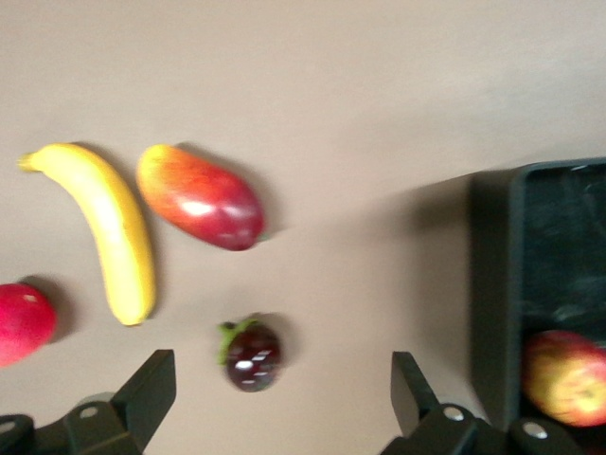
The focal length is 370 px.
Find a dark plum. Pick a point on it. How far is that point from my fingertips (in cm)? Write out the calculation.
Where the fingertips would meet: pixel (283, 370), depth: about 16.4 cm
Dark plum: pixel (251, 354), depth: about 32.4 cm
Ahead = object depth - fingertip depth = 32.4 - 16.4 = 16.0 cm
Right of the fingertips: about -3.8 cm
Down from the fingertips: about 4.7 cm
Total distance = sqrt(ahead^2 + right^2 + down^2) = sqrt(16.0^2 + (-3.8)^2 + 4.7^2) = 17.1 cm
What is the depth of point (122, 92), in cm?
33.5
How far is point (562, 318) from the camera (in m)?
0.355
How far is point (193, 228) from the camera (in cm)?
30.4
